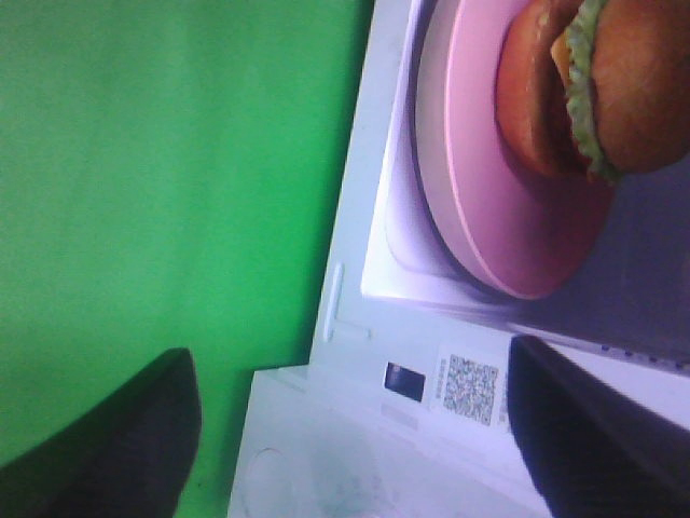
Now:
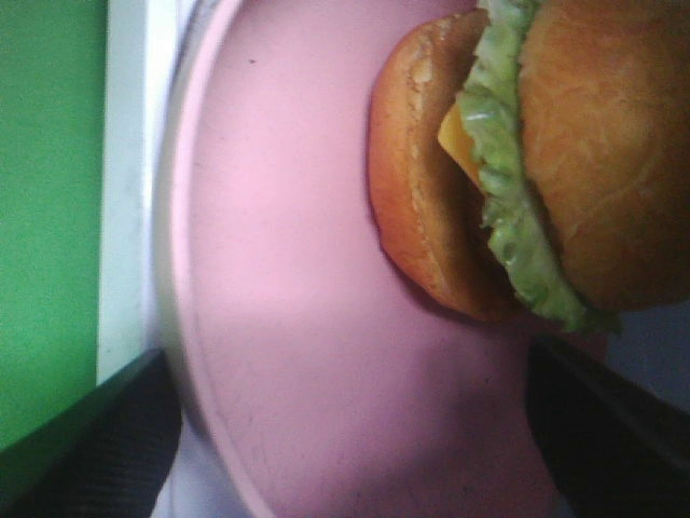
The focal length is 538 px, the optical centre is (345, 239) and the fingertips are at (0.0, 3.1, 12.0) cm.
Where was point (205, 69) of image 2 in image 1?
out of view
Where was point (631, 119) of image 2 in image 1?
[646, 51]
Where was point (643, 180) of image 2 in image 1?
[646, 83]
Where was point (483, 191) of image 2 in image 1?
[567, 81]
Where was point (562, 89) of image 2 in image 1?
[617, 32]
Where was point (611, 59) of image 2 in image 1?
[643, 22]
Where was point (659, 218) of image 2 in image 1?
[650, 104]
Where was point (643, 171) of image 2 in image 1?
[647, 78]
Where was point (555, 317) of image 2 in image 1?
[587, 156]
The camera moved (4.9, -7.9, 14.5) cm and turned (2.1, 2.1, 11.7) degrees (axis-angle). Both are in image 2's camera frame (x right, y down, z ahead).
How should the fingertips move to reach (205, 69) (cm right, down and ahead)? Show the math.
Same point in image 1: out of view, so can't triangulate
Depth: about 10.7 cm
Right of the camera = (x - centre x) * depth / focal length = (205 - 345) * 10.7 / 538 = -2.8 cm
Down from the camera = (y - centre y) * depth / focal length = (69 - 239) * 10.7 / 538 = -3.4 cm
Offset = (right, down, depth) - fingertips = (-2.8, -3.4, 10.7) - (0.0, 3.1, 12.0) = (-2.8, -6.5, -1.3) cm
Between the fingers? no
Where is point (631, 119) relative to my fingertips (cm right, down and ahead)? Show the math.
Same point in image 1: (646, 51)
Lens distortion: small
Without the rotation = (646, 51) rotated by (-2.1, -2.1, -11.7) degrees = (576, 23)
Shift in y = 23 - 119 = -96 px
Pixels from centre = 23 - 239 = -216 px
Depth = (focal length * move down - pixels from centre * move ahead) / shift = (538 * (-7.9) - (-216) * 14.5) / (-96) = (-4250.2 - (-3132)) / (-96) = -1118.2 / (-96) = 11.6 cm
Right of the camera = (x - centre x) * depth / focal length = (631 - 345) * 11.6 / 538 = 6.2 cm
Down from the camera = (y - centre y) * depth / focal length = (119 - 239) * 11.6 / 538 = -2.6 cm
Offset = (right, down, depth) - fingertips = (6.2, -2.6, 11.6) - (0.0, 3.1, 12.0) = (6.2, -5.7, -0.4) cm
Between the fingers? no
